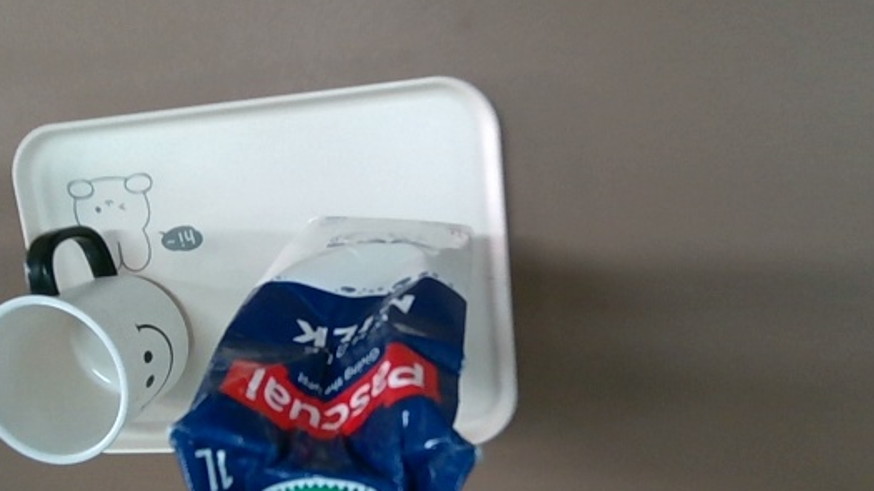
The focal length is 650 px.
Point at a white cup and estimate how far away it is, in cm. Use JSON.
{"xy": [69, 365], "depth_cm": 41.9}
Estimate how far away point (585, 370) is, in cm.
38.3
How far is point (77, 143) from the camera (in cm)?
41.0
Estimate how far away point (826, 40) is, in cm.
33.2
